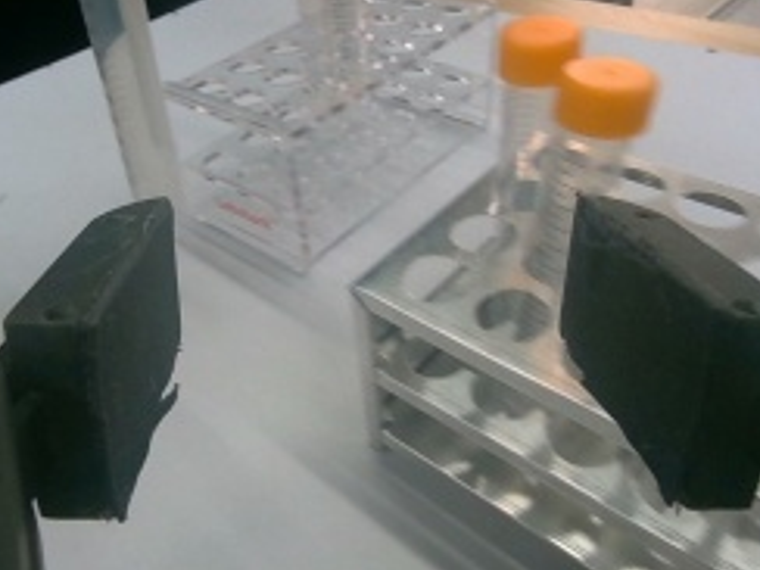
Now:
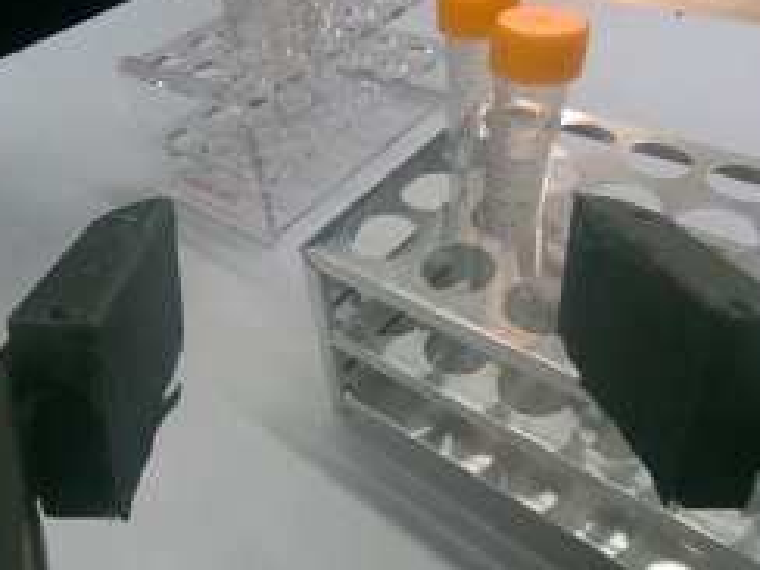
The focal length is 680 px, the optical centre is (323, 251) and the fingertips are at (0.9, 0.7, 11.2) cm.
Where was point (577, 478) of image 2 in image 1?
[615, 523]
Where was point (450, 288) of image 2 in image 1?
[493, 330]
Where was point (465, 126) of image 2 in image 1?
[515, 167]
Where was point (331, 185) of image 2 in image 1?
[366, 214]
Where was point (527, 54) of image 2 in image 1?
[595, 107]
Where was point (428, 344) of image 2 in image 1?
[476, 388]
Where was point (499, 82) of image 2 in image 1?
[562, 132]
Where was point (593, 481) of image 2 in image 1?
[632, 528]
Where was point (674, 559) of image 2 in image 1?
out of view
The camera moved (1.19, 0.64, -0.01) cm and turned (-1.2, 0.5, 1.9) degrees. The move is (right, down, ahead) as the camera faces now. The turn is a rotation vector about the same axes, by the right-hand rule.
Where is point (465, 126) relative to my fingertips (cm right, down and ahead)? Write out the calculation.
In image 1: (515, 167)
Lens distortion: small
Corrected for the turn = (515, 167) rotated by (1.2, -0.5, -1.9) degrees = (506, 146)
Shift in x = 506 - 465 = 41 px
Pixels from centre = 506 - 323 = 183 px
Depth = (focal length * move right - pixels from centre * move ahead) / shift = (680 * 1.19 - 183 * (-0.01)) / 41 = (809.2 - (-1.83)) / 41 = 811.03 / 41 = 19.8 cm
Right of the camera = (x - centre x) * depth / focal length = (465 - 323) * 19.8 / 680 = 4.1 cm
Down from the camera = (y - centre y) * depth / focal length = (126 - 251) * 19.8 / 680 = -3.6 cm
From the fingertips = (right, down, depth) - fingertips = (4.1, -3.6, 19.8) - (0.9, 0.7, 11.2) = (3.2, -4.3, 8.6) cm
Between the fingers? no
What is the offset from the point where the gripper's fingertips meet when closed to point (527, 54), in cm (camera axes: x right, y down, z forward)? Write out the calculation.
In image 1: (595, 107)
Lens distortion: small
Corrected for the turn = (595, 107) rotated by (1.2, -0.5, -1.9) degrees = (584, 84)
Shift in x = 584 - 527 = 57 px
Pixels from centre = 584 - 323 = 261 px
Depth = (focal length * move right - pixels from centre * move ahead) / shift = (680 * 1.19 - 261 * (-0.01)) / 57 = (809.2 - (-2.61)) / 57 = 811.81 / 57 = 14.2 cm
Right of the camera = (x - centre x) * depth / focal length = (527 - 323) * 14.2 / 680 = 4.3 cm
Down from the camera = (y - centre y) * depth / focal length = (54 - 251) * 14.2 / 680 = -4.1 cm
From the fingertips = (right, down, depth) - fingertips = (4.3, -4.1, 14.2) - (0.9, 0.7, 11.2) = (3.4, -4.8, 3.0) cm
Between the fingers? no
